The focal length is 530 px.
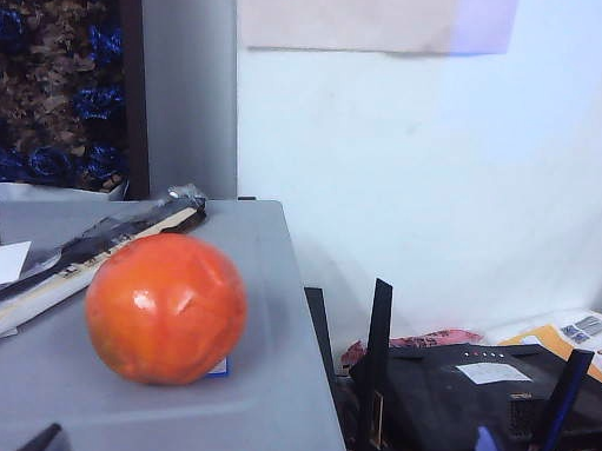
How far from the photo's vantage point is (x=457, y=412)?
0.51 metres

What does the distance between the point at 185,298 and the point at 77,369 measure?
3.48 inches

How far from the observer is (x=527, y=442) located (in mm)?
475

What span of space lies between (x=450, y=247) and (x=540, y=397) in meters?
0.21

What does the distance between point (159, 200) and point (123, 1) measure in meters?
0.25

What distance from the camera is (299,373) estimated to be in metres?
0.30

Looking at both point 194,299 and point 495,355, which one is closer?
point 194,299

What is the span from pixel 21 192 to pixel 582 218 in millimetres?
685

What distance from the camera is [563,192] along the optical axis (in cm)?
67.8

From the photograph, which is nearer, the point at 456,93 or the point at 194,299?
the point at 194,299

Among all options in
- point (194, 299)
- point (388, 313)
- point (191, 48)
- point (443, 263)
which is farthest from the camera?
point (443, 263)

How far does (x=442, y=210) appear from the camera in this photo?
0.67m

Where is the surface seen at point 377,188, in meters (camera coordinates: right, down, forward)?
(0.092, -0.044, 0.638)

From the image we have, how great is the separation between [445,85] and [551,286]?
0.35 metres

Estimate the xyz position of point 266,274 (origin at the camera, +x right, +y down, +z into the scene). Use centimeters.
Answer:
(-2.4, 3.5, 38.3)

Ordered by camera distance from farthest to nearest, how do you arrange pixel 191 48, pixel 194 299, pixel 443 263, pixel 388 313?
pixel 443 263 → pixel 191 48 → pixel 388 313 → pixel 194 299

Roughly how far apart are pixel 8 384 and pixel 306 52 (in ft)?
1.33

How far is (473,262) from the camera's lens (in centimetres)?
71.0

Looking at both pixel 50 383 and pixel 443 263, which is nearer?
pixel 50 383

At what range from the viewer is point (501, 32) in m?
0.57

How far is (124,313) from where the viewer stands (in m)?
0.24

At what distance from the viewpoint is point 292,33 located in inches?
21.35

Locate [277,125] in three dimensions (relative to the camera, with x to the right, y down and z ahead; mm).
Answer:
(-26, -109, 585)
